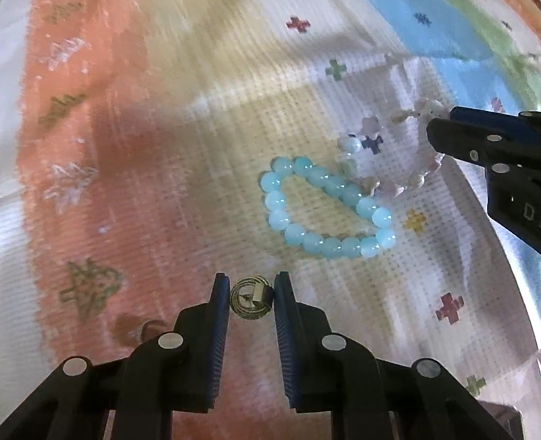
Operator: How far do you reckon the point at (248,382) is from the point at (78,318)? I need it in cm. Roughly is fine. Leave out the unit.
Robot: 10
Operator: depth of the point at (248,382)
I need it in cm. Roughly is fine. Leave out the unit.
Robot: 15
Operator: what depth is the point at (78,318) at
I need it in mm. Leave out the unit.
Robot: 144
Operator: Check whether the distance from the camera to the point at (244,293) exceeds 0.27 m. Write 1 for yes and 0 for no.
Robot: 0
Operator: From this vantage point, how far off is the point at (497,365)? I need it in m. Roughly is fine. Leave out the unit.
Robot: 0.15
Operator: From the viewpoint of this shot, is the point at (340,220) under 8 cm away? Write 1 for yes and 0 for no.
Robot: 0
